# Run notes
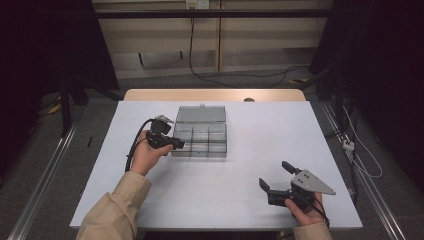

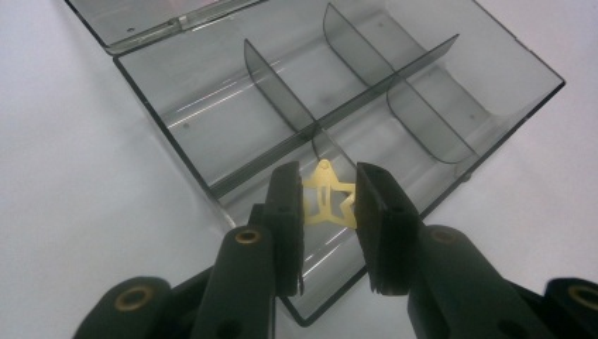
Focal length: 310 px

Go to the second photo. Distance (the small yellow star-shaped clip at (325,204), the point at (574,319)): 5.9cm
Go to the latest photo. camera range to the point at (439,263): 6.0cm
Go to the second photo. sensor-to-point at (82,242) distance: 13.1cm
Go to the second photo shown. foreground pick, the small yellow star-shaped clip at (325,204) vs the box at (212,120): the small yellow star-shaped clip
